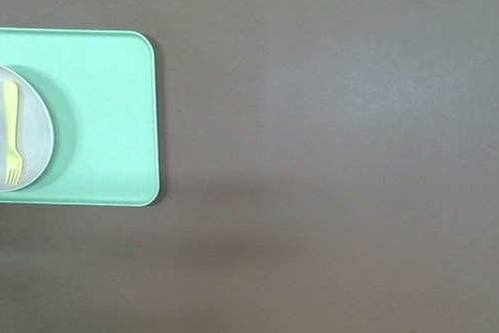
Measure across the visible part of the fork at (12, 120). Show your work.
True size ≈ 16.2 cm
Edge pixels: (12, 80), (14, 184)
Apparent size = √((14 - 12)² + (184 - 80)²) = 104 px
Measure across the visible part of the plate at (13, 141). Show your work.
True size ≈ 18.4 cm
Edge pixels: (13, 71), (13, 189)
Apparent size = 189 - 71 = 118 px
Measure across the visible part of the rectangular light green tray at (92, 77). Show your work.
True size ≈ 26.7 cm
Edge pixels: (66, 30), (66, 203)
Apparent size = 203 - 30 = 173 px
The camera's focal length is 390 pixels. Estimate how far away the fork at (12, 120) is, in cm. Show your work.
Depth = focal length · true size / apparent size = 390 · 16.2 / 104 = 60.8 cm
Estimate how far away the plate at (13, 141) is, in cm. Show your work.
Depth = focal length · true size / apparent size = 390 · 18.4 / 118 = 60.8 cm
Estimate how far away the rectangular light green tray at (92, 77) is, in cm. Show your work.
Depth = focal length · true size / apparent size = 390 · 26.7 / 173 = 60.2 cm
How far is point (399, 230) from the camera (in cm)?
63.8
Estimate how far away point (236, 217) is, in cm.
64.0
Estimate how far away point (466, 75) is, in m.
0.59
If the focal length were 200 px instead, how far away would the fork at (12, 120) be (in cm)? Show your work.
Depth = focal length · true size / apparent size = 200 · 16.2 / 104 = 31.2 cm
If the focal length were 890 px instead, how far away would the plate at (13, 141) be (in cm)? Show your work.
Depth = focal length · true size / apparent size = 890 · 18.4 / 118 = 138.8 cm
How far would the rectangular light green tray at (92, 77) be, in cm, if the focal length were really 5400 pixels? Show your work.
Depth = focal length · true size / apparent size = 5400 · 26.7 / 173 = 833.4 cm
